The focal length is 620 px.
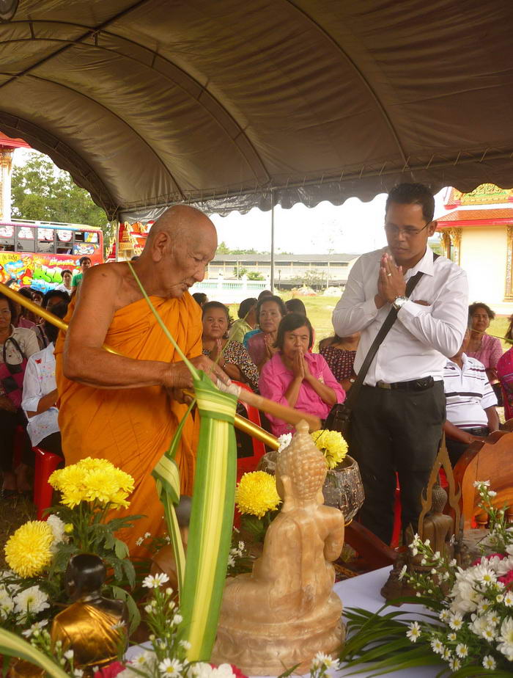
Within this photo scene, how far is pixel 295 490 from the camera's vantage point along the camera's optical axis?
3.12 feet

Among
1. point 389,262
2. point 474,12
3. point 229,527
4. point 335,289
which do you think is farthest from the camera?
point 335,289

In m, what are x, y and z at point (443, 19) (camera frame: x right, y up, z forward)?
(1.03, 1.77, 3.41)

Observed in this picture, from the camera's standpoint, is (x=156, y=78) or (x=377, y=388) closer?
(x=377, y=388)

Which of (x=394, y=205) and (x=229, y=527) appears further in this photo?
(x=394, y=205)

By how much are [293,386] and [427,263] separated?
1253mm

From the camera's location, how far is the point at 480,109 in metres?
3.96

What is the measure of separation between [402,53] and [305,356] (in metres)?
2.01

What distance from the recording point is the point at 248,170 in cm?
604

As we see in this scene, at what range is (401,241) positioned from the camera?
238cm

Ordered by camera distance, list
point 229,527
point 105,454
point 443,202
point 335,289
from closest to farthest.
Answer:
point 229,527 < point 105,454 < point 443,202 < point 335,289

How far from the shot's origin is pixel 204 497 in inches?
26.0

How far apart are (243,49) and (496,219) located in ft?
35.4

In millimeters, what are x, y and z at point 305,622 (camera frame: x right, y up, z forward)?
(74, -429, 933)

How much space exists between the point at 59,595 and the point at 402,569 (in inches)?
24.1

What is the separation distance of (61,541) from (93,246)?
69.0ft

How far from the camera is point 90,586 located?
884mm

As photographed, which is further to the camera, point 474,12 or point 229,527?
point 474,12

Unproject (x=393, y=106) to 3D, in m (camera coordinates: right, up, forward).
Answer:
(0.98, 1.67, 4.43)

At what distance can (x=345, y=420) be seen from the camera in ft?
8.00

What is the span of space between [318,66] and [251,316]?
2.12 metres

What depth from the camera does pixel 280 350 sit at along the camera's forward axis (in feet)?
12.0

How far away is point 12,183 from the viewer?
2762 centimetres
